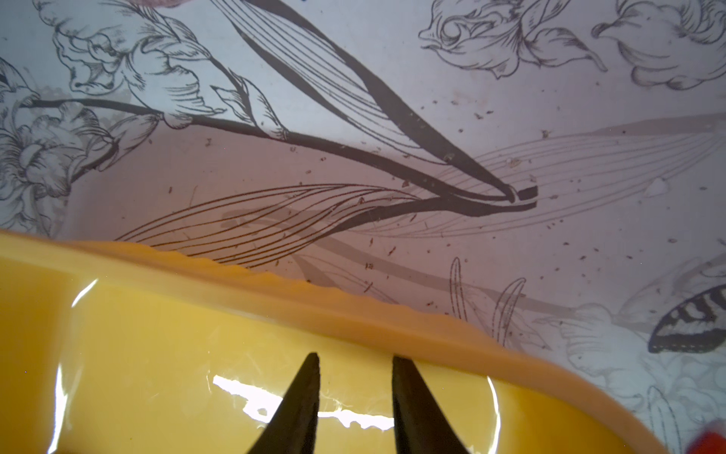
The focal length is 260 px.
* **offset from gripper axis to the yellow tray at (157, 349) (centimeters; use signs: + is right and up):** -10.1, -2.2
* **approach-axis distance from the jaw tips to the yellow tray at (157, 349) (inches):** 1.0
